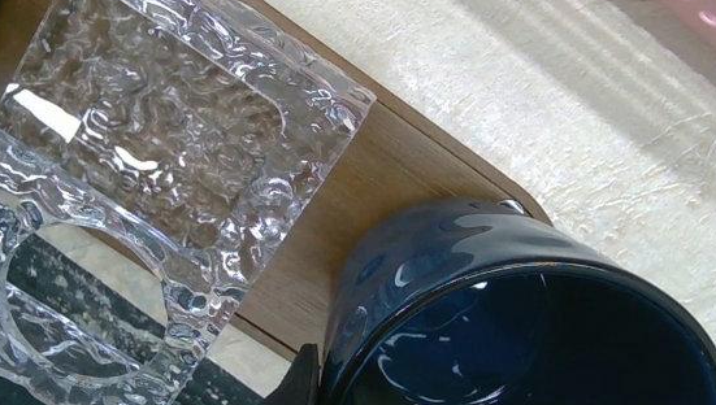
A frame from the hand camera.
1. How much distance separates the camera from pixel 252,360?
0.237 m
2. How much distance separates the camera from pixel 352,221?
0.198 m
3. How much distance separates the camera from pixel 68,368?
0.124 m
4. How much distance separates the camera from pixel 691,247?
0.228 m
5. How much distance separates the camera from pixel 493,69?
0.213 m
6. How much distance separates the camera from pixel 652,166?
0.221 m
